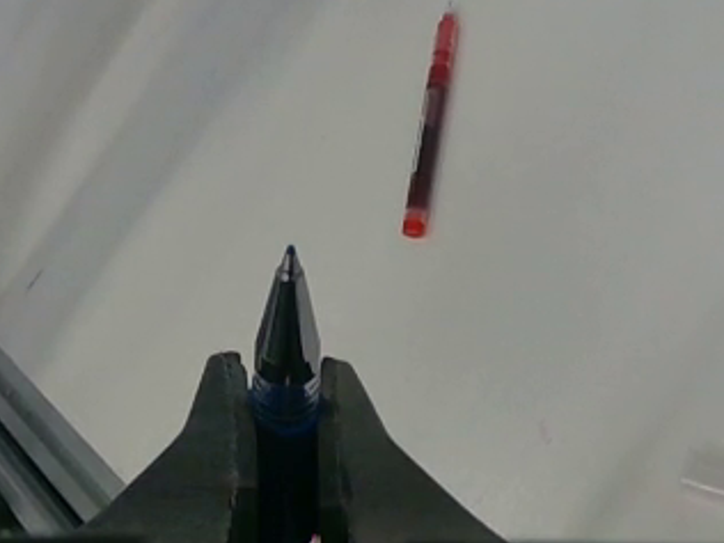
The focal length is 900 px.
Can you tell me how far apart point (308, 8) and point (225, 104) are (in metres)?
0.069

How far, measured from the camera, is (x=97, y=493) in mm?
438

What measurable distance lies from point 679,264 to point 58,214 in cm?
34.9

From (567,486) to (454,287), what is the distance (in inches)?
3.72

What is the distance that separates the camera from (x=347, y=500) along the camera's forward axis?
88 millimetres

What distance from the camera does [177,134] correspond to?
497 millimetres

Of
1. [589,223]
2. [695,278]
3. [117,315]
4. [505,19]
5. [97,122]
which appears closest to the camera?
[695,278]

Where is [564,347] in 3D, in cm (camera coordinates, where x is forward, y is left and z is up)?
(34.9, -7.7, -2.9)

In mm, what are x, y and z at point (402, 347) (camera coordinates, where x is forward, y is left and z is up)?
(381, -16, -32)

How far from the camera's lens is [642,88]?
1.230ft

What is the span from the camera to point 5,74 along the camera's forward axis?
1.987 ft

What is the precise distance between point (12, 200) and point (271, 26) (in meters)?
0.198

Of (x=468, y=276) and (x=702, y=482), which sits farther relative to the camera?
(x=468, y=276)

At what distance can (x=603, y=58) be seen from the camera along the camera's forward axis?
0.390 m

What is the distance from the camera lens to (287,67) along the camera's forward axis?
476mm

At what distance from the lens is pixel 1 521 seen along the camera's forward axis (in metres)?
0.442

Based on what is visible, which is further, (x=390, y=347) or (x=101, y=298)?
(x=101, y=298)

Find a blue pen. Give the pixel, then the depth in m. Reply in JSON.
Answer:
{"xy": [287, 335], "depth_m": 0.108}
